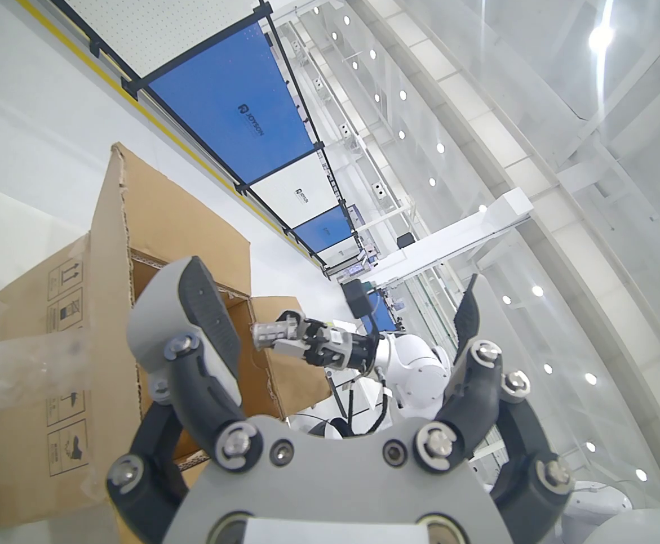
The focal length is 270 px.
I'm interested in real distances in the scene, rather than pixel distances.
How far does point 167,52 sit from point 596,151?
28.388ft

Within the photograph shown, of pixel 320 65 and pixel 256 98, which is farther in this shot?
pixel 320 65

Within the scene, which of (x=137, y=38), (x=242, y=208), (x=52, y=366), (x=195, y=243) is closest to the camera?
(x=52, y=366)

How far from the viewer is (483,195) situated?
763.4 centimetres

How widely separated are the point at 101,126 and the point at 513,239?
913.4 cm

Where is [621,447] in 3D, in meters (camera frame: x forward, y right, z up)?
(6.664, 8.332, -5.111)

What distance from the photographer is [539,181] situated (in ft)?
21.21

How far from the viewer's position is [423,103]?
8.00 meters

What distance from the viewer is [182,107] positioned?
2.10m

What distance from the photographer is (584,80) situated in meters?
5.20

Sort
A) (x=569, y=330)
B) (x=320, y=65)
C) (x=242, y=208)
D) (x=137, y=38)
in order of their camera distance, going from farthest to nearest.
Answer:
1. (x=320, y=65)
2. (x=569, y=330)
3. (x=242, y=208)
4. (x=137, y=38)

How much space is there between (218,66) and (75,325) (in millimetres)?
2408

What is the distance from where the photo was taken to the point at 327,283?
20.491ft

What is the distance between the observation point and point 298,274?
13.963 ft

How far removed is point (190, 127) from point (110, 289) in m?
2.67

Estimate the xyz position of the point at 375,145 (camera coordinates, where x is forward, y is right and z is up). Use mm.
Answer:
(9849, 1688, 4776)

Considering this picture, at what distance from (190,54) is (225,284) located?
219.1 cm

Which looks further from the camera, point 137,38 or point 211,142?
point 211,142

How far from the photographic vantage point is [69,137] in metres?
1.19

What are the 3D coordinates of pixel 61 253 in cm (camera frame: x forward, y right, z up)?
(26.5, -27.2, 1.8)

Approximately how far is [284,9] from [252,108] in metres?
9.38

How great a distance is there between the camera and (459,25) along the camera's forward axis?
678.8 cm

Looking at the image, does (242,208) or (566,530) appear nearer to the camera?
(566,530)
